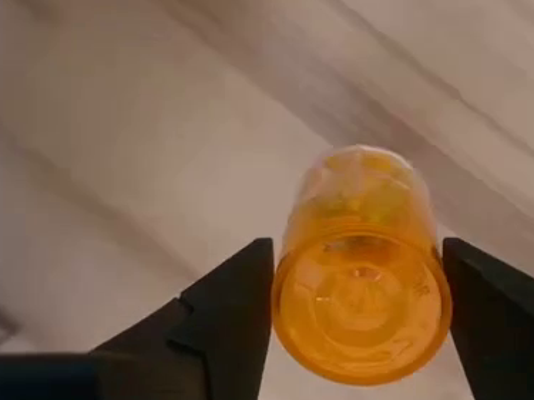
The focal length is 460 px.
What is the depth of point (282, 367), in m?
0.260
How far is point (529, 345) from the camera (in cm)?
6.9
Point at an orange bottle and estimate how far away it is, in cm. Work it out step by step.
Pixel: (360, 299)
Edges: (274, 284), (436, 250)
Size in the image = sqrt((436 - 274)^2 + (284 - 250)^2) = 166 px
True size: about 3.4 cm
Depth = focal length * true size / size in the image = 460 * 3.4 / 166 = 9.4 cm
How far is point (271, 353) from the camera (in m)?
0.259
